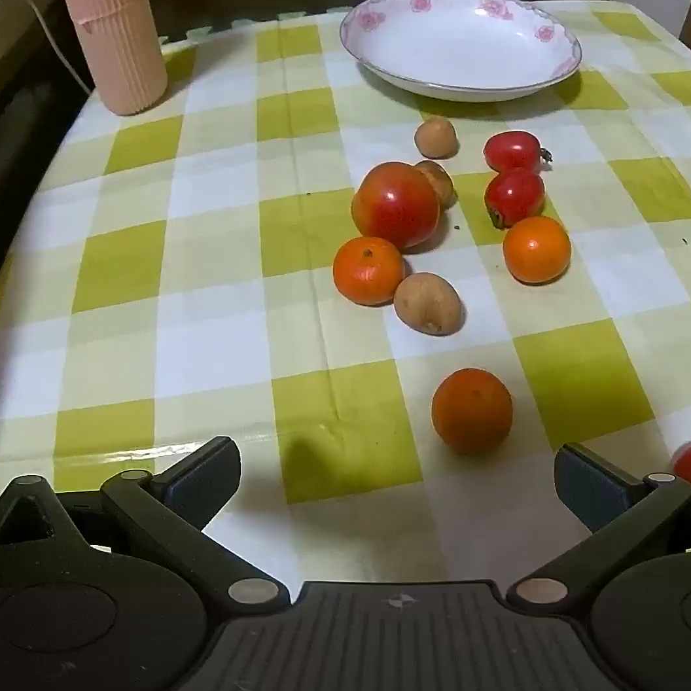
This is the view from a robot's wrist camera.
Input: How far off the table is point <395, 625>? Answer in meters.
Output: 0.129 m
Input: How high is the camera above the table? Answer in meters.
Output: 0.192 m
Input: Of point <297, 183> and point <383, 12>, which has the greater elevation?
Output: point <383, 12>
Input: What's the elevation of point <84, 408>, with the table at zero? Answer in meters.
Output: 0.000 m
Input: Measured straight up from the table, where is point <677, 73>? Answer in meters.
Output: 0.017 m
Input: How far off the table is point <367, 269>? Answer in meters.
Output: 0.020 m
